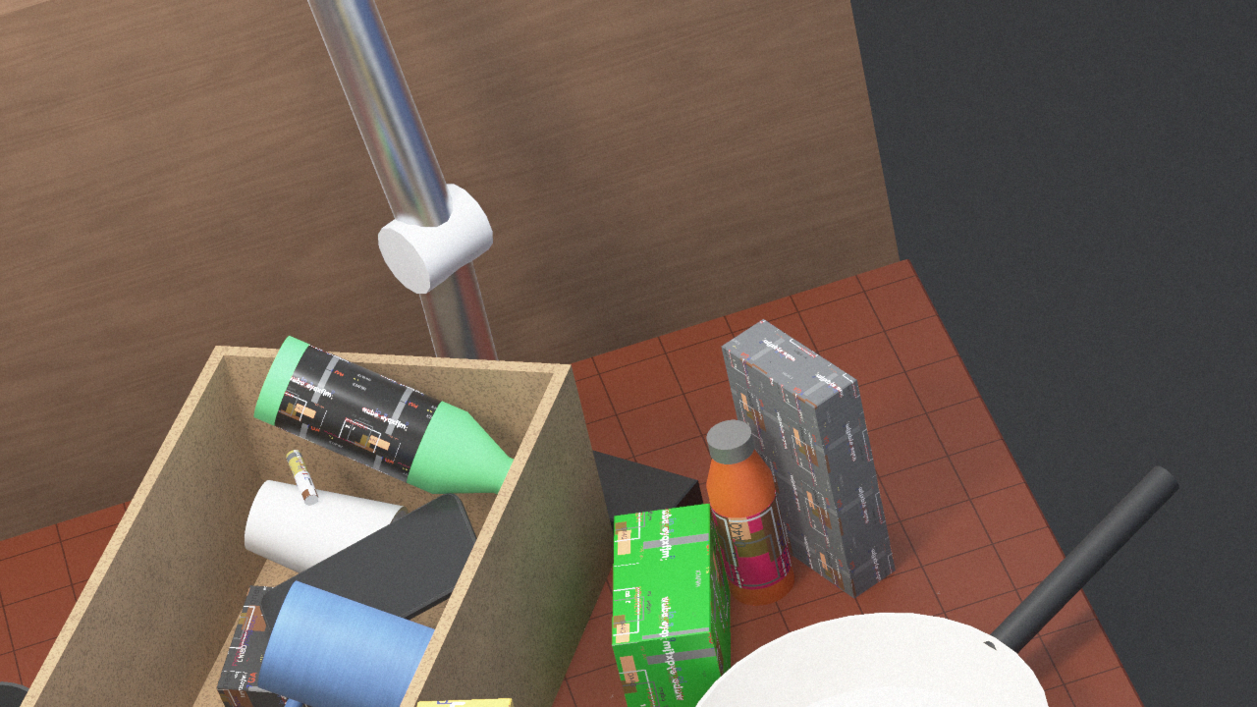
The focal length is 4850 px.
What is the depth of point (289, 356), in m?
3.218
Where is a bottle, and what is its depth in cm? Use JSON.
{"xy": [747, 516], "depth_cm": 322.2}
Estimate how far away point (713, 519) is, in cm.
324.6
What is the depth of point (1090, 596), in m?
4.435
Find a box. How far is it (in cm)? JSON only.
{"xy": [813, 455], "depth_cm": 319.2}
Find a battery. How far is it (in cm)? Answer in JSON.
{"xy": [302, 477], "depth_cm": 326.6}
